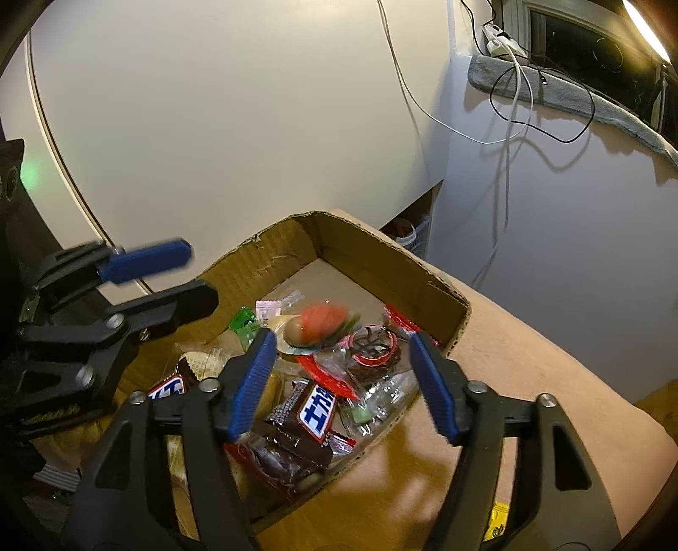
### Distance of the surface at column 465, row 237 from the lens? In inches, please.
25.7 inches.

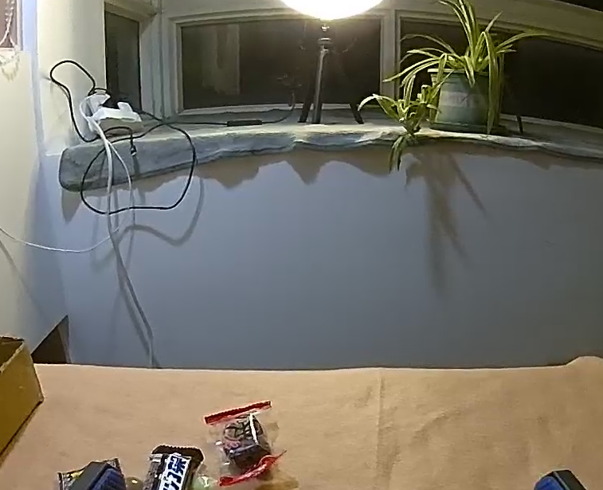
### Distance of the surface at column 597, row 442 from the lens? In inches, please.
12.9 inches.

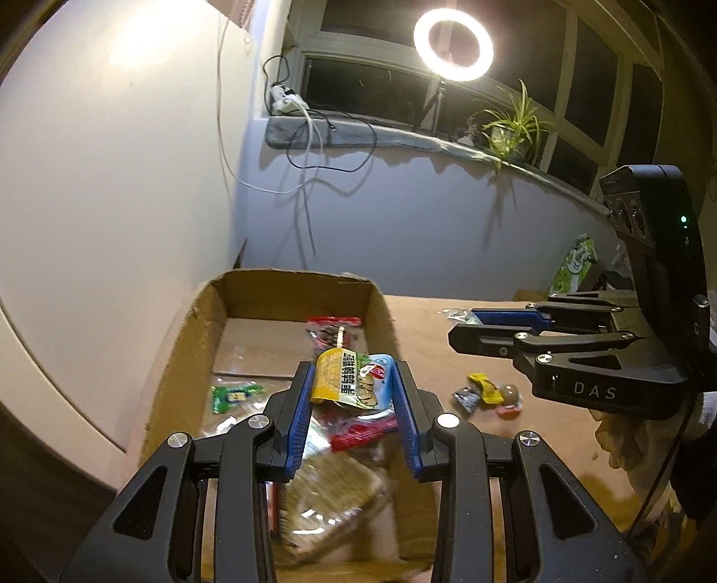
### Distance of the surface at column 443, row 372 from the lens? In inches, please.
10.9 inches.

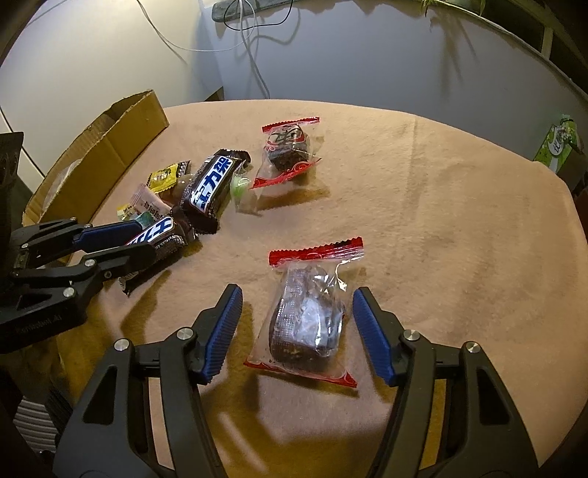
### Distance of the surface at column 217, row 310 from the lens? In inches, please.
3.5 inches.

